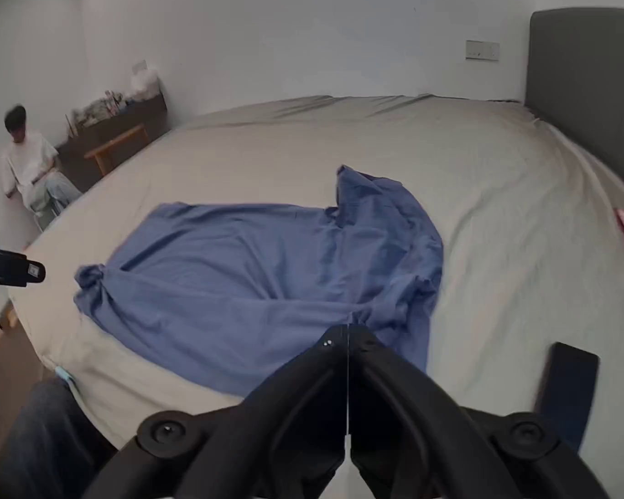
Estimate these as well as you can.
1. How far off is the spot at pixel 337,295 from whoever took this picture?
32.8 cm
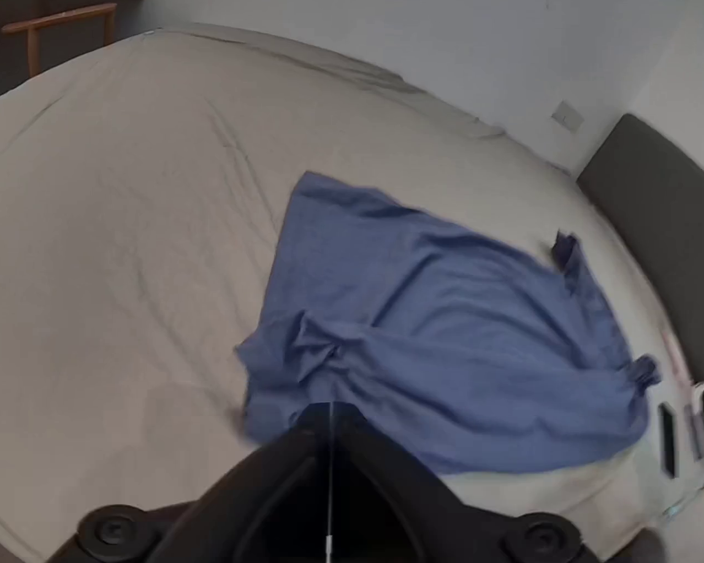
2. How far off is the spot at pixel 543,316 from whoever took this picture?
40.1 cm
